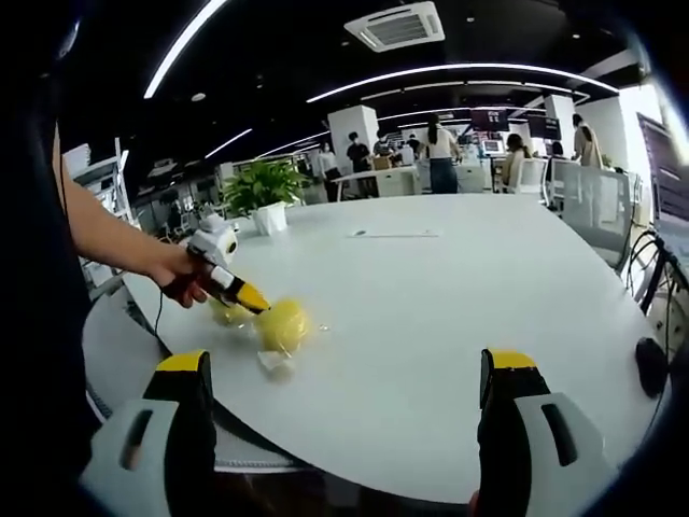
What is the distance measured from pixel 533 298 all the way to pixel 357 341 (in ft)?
0.935

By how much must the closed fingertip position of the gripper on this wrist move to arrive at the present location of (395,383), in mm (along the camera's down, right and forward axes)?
(84, 43, 87)

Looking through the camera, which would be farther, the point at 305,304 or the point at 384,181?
the point at 384,181

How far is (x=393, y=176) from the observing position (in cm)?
311.4

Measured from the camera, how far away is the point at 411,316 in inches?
12.44

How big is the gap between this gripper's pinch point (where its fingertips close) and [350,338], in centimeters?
18.2

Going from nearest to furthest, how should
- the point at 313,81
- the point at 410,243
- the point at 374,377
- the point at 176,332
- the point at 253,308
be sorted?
the point at 374,377 → the point at 253,308 → the point at 176,332 → the point at 410,243 → the point at 313,81

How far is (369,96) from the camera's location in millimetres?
4231

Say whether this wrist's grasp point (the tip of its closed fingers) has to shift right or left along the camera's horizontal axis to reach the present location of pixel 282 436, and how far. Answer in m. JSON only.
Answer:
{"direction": "left", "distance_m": 0.075}

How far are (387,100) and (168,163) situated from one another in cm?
567.1

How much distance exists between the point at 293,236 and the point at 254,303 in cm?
57.5

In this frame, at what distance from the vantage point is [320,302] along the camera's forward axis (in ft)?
1.317

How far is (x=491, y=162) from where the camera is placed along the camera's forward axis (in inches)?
99.34

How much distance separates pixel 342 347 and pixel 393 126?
20.303 ft

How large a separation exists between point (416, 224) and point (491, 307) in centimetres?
46.2

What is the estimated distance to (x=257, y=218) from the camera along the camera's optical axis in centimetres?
91.0

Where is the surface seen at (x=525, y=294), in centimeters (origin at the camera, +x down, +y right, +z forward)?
(6.3, 29.1, 27.9)

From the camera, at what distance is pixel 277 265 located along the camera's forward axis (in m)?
0.614

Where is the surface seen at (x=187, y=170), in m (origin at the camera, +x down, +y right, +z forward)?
(-2.188, -4.071, 4.523)

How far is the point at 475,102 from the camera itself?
3915 mm

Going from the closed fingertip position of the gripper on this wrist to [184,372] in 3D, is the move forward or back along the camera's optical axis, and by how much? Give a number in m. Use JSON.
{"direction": "back", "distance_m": 0.056}

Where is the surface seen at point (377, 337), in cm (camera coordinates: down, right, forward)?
(11.1, 4.3, 29.1)

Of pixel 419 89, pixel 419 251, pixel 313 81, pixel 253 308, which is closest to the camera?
pixel 253 308

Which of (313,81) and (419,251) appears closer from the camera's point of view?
(419,251)

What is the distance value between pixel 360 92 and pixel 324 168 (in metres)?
1.927

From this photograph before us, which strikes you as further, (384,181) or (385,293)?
(384,181)

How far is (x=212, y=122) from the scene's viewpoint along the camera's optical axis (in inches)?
129.58
